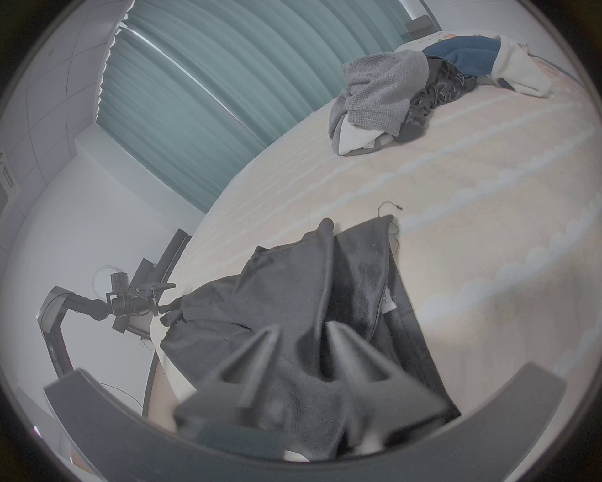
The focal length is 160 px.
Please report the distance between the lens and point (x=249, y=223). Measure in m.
From the viewpoint of this photo, point (x=249, y=223) is 0.395 m away.
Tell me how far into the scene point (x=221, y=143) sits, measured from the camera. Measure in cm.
The z-distance from the camera to point (x=221, y=143) is 139.8 cm.
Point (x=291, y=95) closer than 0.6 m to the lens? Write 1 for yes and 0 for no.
0
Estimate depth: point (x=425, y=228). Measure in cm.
Point (x=425, y=228) appears at a camera distance of 11.9 cm.
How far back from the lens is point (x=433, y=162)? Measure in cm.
Measured from the camera, point (x=433, y=162) is 14.3 cm away.
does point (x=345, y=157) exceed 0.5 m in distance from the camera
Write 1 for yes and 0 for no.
0
